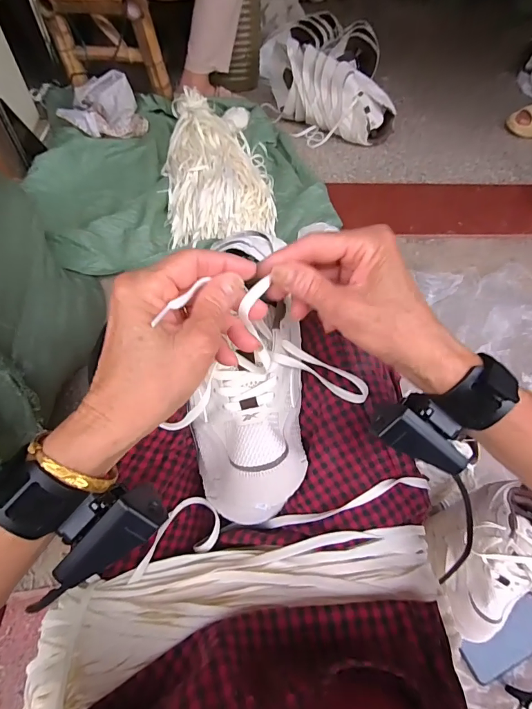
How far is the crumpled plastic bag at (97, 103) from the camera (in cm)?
112.8
